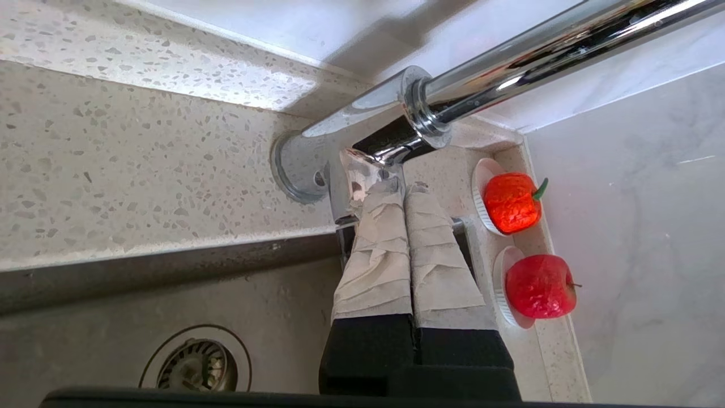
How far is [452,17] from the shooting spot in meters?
0.20

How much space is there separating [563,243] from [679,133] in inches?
6.65

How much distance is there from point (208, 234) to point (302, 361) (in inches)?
12.74

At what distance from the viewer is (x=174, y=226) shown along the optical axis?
0.571 ft

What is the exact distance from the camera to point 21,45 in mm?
136

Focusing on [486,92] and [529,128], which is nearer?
[486,92]

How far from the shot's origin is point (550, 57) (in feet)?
0.47

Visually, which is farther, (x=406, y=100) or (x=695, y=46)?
(x=695, y=46)

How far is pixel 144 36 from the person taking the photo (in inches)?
5.83

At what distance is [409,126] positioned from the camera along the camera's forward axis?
0.18 m

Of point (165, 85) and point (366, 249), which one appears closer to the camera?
point (366, 249)

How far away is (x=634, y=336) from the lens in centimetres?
42.1

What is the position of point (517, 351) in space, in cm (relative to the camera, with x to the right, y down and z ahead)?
(18.0, 16.8, 43.3)

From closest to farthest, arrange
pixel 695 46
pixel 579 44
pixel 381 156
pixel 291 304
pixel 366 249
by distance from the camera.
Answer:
pixel 366 249
pixel 579 44
pixel 381 156
pixel 695 46
pixel 291 304

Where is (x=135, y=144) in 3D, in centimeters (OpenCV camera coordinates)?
(-10.5, -2.9, 16.6)

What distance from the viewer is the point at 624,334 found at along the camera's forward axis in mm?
426

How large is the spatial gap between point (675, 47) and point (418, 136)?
0.973ft

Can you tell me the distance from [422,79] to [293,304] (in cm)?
35.3

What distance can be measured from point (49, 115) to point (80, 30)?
0.04 meters

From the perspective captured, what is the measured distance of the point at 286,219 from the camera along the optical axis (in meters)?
0.23

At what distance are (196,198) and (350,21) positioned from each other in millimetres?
117

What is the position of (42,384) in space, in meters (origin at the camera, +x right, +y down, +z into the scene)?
(-0.246, 0.134, 0.277)

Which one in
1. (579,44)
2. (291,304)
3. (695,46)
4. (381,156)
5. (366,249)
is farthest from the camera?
(291,304)
